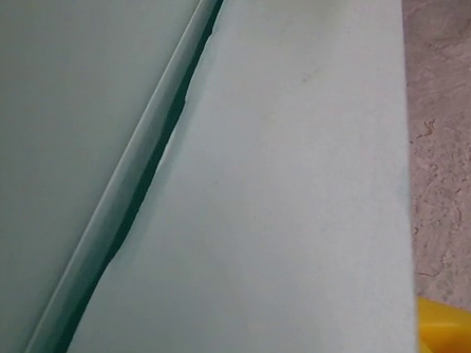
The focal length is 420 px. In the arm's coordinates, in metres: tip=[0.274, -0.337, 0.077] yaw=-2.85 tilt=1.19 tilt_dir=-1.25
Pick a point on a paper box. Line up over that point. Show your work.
Paper box: pixel (293, 169)
Spot straight below the gripper: (219, 304)
Error right in the picture ~ 0.016 m
Error up in the picture ~ 0.010 m
Picture right, in the arm's axes = (cos(yaw), sin(yaw)) = (cos(-2.85), sin(-2.85)) = (-0.958, -0.287)
Picture up, in the arm's axes = (-sin(yaw), cos(yaw)) = (0.287, -0.958)
Move = error right * picture right + error up * picture up = 0.016 * (-0.958, -0.287) + 0.010 * (0.287, -0.958) = (-0.012, -0.014) m
Target = tip + move = (0.274, -0.337) + (-0.012, -0.014) = (0.262, -0.351) m
Length of the move = sqrt((-0.012)**2 + (-0.014)**2) = 0.018 m
Lined up to begin with (within 0.02 m)? 0.018 < 0.02, so yes
